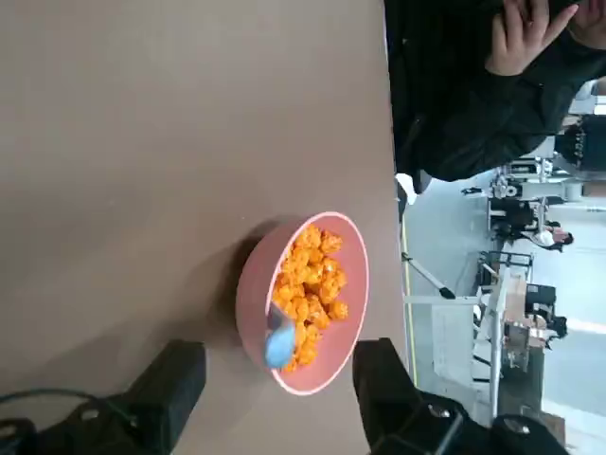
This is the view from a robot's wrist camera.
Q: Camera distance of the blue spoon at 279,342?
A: Roughly 6.3 inches.
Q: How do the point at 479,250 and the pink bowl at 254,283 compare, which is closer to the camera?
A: The pink bowl at 254,283.
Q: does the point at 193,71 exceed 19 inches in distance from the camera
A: No.
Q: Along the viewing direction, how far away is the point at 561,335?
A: Roughly 169.4 inches.
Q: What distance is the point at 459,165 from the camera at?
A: Roughly 31.7 inches.
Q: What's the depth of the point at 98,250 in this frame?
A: Roughly 7.4 inches.
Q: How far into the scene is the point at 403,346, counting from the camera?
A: Roughly 24.4 inches.
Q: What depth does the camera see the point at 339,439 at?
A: Roughly 17.4 inches.
